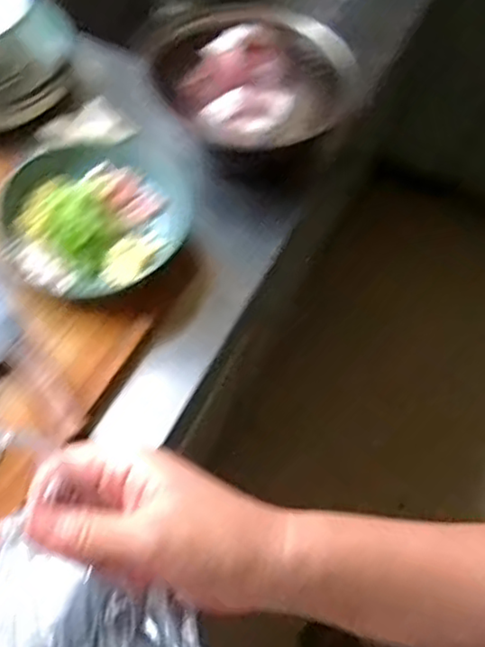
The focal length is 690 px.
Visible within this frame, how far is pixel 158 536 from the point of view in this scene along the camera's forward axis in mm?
309

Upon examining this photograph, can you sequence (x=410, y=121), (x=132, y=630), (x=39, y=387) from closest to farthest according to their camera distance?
(x=132, y=630)
(x=39, y=387)
(x=410, y=121)

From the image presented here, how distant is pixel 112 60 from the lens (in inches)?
34.48

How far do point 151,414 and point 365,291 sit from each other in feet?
4.38

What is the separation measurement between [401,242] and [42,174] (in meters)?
1.30

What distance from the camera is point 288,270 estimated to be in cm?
197.8

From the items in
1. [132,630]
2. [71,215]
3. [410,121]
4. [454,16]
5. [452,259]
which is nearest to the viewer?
[132,630]

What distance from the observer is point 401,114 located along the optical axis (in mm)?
1631

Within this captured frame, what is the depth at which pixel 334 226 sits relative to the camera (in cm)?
189.8

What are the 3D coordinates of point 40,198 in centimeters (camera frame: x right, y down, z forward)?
(-21.0, -12.8, 69.6)

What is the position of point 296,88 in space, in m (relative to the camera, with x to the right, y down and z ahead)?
(0.058, -0.268, 0.819)

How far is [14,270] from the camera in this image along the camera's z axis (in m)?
0.65

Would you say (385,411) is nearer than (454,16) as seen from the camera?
No

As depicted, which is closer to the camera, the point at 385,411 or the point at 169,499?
the point at 169,499

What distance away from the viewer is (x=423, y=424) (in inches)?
81.22

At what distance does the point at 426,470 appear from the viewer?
2.06m

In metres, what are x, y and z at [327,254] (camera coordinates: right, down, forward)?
(0.226, -0.185, 1.943)

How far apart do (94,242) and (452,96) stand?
44.86 inches

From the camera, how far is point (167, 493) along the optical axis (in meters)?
0.32

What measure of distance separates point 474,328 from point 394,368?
0.806 feet

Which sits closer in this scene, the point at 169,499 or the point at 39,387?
the point at 169,499

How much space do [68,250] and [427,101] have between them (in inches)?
45.67

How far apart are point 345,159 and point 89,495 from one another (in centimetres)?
152.2
